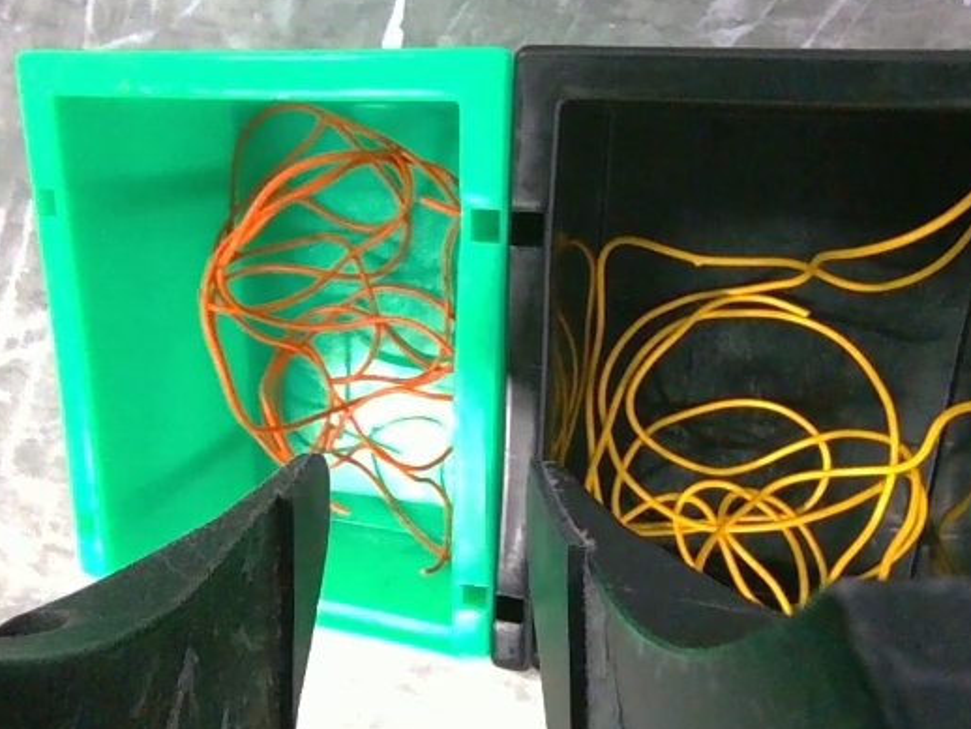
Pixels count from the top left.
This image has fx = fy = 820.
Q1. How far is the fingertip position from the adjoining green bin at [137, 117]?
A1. Roughly 13.5 cm.

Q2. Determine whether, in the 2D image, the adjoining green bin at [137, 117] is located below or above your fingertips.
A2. Above.

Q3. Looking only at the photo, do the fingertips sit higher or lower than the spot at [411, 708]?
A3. Higher.

